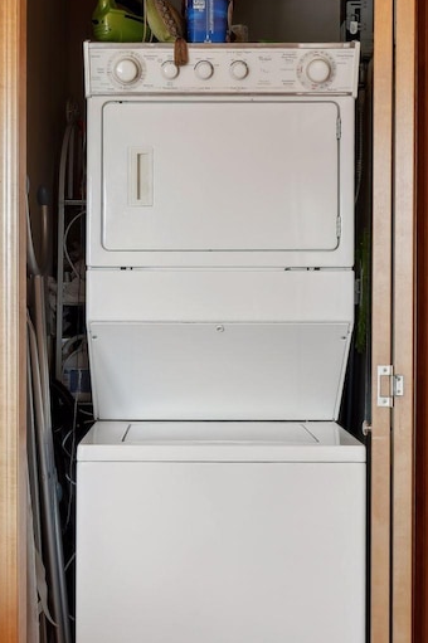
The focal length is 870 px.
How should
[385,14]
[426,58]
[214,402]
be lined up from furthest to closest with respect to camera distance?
1. [214,402]
2. [426,58]
3. [385,14]

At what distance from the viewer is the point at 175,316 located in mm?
2373

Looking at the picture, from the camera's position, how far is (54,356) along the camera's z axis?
291 centimetres

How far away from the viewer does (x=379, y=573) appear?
172cm

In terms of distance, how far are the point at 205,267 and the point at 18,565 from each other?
0.91 m

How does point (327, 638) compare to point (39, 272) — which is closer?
point (327, 638)

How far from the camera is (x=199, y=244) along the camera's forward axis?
2370 mm

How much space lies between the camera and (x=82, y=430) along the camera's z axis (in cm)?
296

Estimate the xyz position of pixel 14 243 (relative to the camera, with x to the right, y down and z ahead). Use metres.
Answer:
(-0.47, -0.18, 2.02)

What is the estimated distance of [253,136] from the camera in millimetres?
2366

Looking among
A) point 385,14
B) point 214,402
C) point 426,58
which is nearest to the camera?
point 385,14

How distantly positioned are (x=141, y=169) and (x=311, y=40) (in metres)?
1.24

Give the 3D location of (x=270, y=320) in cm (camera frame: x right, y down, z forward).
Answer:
(15, 0, 238)

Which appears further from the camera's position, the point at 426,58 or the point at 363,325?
the point at 363,325

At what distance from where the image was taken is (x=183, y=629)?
2.16 meters

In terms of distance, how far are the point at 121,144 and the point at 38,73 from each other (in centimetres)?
51

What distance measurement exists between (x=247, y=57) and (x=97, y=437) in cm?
110

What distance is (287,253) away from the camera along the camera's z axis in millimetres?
2373

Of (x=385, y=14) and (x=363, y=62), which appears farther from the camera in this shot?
(x=363, y=62)

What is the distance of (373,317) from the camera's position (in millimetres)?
1695

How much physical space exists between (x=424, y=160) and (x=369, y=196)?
1.95ft

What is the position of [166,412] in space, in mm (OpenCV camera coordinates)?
(-143, 273, 2615)

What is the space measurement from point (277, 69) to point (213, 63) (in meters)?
0.17
